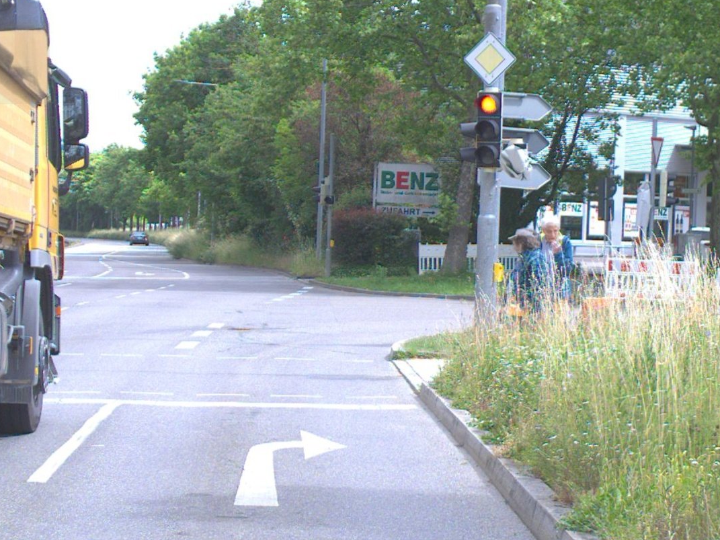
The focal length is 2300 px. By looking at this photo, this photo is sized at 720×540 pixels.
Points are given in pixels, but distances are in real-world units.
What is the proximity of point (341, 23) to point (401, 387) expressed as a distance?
120 ft

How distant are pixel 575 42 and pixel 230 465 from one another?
4284cm

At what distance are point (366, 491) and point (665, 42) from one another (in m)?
45.7

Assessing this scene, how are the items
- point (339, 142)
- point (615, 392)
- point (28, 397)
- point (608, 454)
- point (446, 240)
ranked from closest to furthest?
point (608, 454) < point (615, 392) < point (28, 397) < point (446, 240) < point (339, 142)

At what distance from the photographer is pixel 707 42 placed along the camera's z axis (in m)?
58.7

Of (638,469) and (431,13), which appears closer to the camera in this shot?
(638,469)

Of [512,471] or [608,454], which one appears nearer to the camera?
[608,454]

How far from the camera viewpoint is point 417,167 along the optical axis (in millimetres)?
72246

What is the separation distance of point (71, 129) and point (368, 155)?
57.8m

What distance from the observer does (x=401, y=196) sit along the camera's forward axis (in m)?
72.3

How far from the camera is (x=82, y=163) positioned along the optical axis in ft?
58.9

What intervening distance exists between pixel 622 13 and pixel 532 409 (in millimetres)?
49243

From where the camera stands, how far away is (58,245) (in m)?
16.7

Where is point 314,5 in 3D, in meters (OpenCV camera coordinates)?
(-1.15, -6.61, 58.01)

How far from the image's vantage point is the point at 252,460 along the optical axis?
1558cm

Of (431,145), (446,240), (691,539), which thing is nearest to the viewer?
(691,539)

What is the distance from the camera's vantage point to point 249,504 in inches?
514

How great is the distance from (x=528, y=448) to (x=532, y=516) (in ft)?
5.06

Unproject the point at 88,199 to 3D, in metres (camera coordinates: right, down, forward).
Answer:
(-2.14, -0.55, 18.16)

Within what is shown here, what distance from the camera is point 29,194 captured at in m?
14.7

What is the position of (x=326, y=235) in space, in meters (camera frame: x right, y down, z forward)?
(-1.16, -1.18, 79.14)

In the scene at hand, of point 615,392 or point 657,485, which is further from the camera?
point 615,392

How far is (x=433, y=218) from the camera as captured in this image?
7224 centimetres
